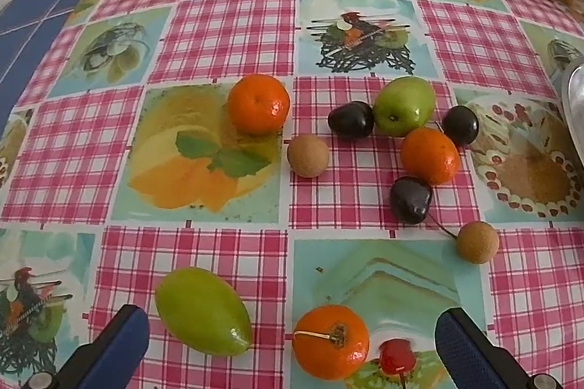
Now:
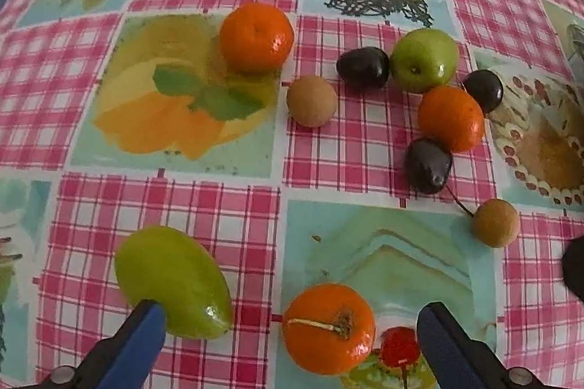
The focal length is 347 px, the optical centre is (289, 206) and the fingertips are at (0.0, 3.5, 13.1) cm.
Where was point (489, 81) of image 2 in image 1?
[465, 116]
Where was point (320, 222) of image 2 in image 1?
[322, 256]
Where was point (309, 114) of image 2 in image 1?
[306, 168]
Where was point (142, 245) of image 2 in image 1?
[176, 283]
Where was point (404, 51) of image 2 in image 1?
[383, 103]
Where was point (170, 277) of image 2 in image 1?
[200, 307]
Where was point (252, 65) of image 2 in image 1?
[257, 129]
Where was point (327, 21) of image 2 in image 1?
[320, 80]
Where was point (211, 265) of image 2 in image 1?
[233, 296]
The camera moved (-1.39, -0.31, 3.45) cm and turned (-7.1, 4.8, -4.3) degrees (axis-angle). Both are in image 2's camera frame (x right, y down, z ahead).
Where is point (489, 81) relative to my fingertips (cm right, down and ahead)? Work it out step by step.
In image 1: (465, 116)
Lens distortion: too large to triangulate
Depth by eye ≈ 17.3 cm
Right of the camera ≈ 12.0 cm
Down from the camera ≈ -7.5 cm
From the fingertips = (right, down, depth) - fingertips = (12.0, -7.5, 17.3) - (0.0, 3.5, 13.1) = (12.0, -11.0, 4.2) cm
Between the fingers? no
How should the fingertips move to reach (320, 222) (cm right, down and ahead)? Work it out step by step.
In image 1: (322, 256)
Lens distortion: small
With the camera's turn undone = (322, 256) rotated by (7.1, -4.8, 4.3) degrees = (290, 214)
Parallax in x = 290 - 320 = -30 px
Pixels from centre = 290 - 289 = 1 px
Depth = (focal length · move right - pixels from centre · move ahead) / parallax = (347 · (-1.39) - 1 · 3.45) / (-30) = (-482.33 - 3.45) / (-30) = -485.78 / (-30) = 16.2 cm
Right of the camera = (x - centre x) · depth / focal length = (320 - 289) · 16.2 / 347 = 1.4 cm
Down from the camera = (y - centre y) · depth / focal length = (222 - 206) · 16.2 / 347 = 0.7 cm
From the fingertips = (right, down, depth) - fingertips = (1.4, 0.7, 16.2) - (0.0, 3.5, 13.1) = (1.4, -2.8, 3.1) cm
Between the fingers? no
